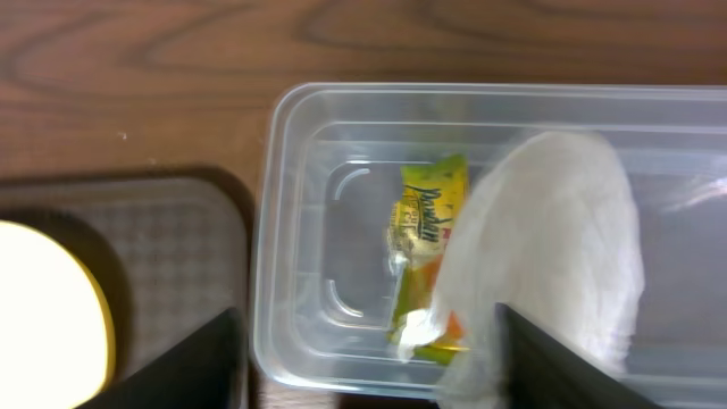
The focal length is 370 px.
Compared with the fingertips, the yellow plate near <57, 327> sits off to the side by 0.209 meters left.
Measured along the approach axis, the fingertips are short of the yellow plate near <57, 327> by 0.119 meters.
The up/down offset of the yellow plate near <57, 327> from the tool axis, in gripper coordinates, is 0.111 meters down.
